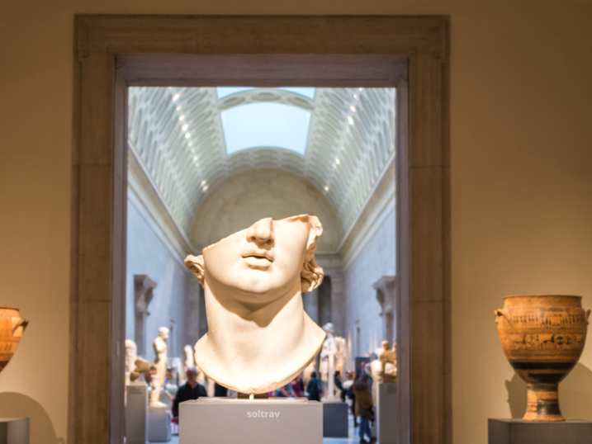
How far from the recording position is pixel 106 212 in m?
7.56

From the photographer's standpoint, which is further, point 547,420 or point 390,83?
point 390,83

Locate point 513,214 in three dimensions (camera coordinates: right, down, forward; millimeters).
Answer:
(2127, -77, 7779)

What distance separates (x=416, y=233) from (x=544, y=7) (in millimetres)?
2672

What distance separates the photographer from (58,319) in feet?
24.3

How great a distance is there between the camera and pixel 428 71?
7838mm

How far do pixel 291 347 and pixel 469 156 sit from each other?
3.39 meters

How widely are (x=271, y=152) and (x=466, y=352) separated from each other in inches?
721

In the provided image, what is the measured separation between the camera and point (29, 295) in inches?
293

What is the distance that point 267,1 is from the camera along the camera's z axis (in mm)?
7889

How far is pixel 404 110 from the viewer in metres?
8.19

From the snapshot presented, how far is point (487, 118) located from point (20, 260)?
4.79 metres

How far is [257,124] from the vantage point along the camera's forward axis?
2224 cm

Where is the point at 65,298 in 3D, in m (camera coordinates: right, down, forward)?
(-2.20, 0.73, 7.44)

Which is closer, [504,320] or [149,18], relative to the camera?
[504,320]

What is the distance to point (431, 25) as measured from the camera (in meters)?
7.87

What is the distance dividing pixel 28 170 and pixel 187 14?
2206 millimetres

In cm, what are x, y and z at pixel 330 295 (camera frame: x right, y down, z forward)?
(160, 338, 3644)

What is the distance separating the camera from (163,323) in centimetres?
2645

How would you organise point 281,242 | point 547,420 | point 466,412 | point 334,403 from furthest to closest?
point 334,403 → point 466,412 → point 547,420 → point 281,242

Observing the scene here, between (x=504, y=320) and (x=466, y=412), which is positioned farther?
(x=466, y=412)

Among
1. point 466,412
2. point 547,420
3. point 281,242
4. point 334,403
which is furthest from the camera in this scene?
point 334,403

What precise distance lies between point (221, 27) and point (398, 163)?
234 cm
